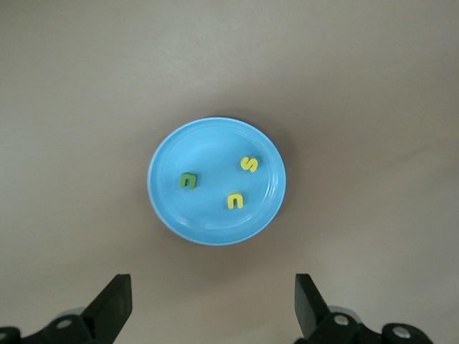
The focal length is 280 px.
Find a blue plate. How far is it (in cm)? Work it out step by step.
Position in the image: (206, 148)
Endpoints: (148, 181), (285, 181)
Size in pixels = 285 - 148 = 137 px
Physical size ≈ 19.9 cm
Depth = focal length * physical size / size in pixels = 280 * 19.9 / 137 = 40.7 cm
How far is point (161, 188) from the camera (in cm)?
41.1
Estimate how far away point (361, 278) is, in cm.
50.4
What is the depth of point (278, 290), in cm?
50.2
